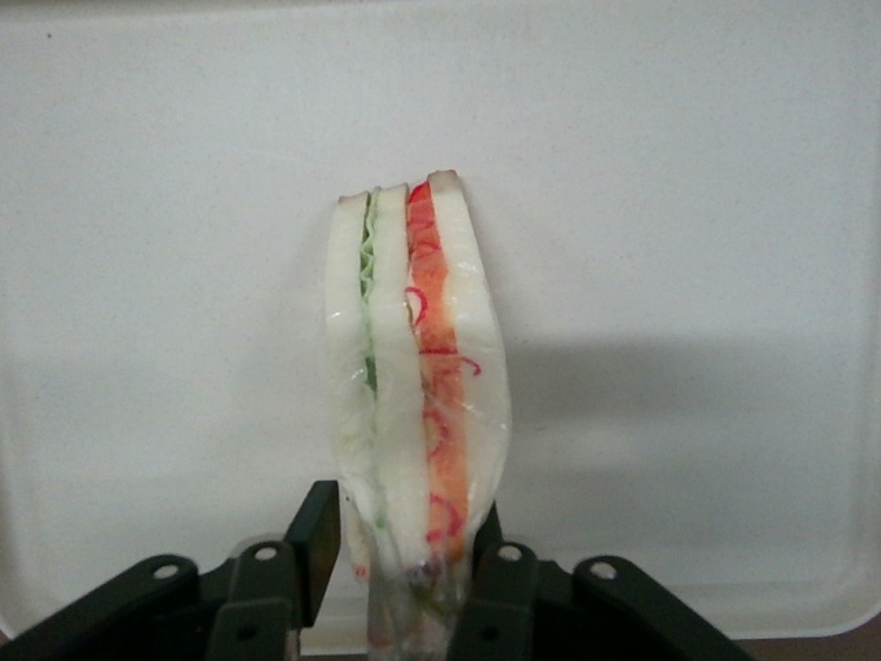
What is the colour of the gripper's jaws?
Black.
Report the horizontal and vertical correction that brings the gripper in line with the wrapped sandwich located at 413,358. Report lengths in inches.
right: 0.2 inches / up: 2.0 inches
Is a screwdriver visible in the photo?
No, none is visible.
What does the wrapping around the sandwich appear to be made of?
The wrapping appears to be made of clear plastic film.
